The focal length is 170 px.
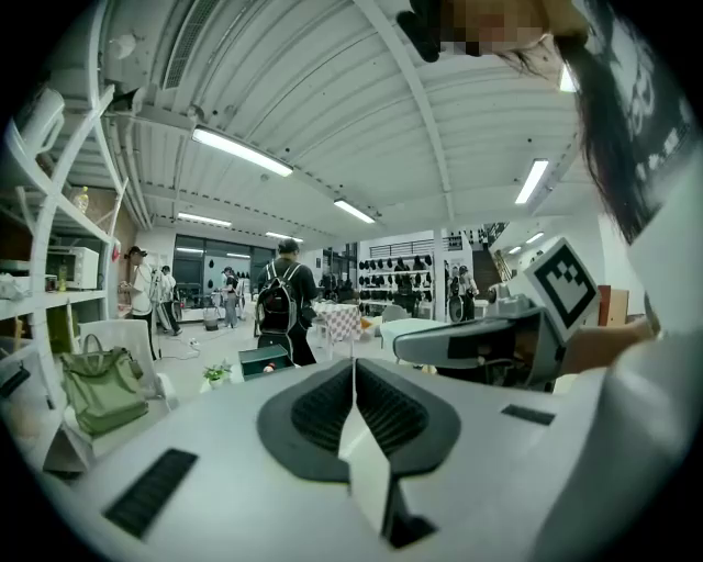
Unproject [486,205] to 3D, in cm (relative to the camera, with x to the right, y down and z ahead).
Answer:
(293.8, -163.1, 288.6)

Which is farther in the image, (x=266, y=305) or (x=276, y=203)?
(x=276, y=203)

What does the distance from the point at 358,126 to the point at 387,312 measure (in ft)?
8.65

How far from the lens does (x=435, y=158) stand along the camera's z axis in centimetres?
186.0

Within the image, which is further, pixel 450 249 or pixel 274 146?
pixel 450 249

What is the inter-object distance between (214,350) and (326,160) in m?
3.42

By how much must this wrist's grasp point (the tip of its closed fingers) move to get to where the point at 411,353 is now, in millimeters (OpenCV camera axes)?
(43, 11, 22)

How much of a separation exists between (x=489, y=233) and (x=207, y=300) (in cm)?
1039.8

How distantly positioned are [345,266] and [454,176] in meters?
4.08

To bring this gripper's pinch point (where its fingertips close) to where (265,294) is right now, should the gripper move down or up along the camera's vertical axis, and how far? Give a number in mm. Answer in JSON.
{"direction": "down", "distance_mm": 68}

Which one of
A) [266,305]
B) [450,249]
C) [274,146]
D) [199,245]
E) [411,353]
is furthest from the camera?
[450,249]

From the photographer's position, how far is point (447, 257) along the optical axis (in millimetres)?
5382

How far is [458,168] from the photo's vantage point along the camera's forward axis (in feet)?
6.46

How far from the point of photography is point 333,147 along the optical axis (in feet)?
5.91

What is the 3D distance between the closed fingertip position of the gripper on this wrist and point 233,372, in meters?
0.84

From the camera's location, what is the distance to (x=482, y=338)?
0.10 meters

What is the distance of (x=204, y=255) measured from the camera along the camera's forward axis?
12.071 ft

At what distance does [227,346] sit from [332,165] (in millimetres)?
3427

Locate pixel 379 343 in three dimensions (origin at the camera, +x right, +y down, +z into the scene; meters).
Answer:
(0.505, 1.186, 2.959)

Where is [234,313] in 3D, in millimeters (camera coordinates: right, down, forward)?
(-2927, 840, 3572)

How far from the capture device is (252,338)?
9.557 ft

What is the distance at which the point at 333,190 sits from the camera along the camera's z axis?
9.294ft

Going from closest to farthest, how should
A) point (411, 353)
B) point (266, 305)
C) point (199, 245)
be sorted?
1. point (411, 353)
2. point (266, 305)
3. point (199, 245)

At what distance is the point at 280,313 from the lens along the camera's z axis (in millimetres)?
1237

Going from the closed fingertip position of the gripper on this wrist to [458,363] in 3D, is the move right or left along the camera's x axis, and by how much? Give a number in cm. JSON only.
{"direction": "right", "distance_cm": 7.4}

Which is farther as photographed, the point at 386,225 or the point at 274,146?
the point at 386,225

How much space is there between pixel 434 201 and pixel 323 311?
307.3cm
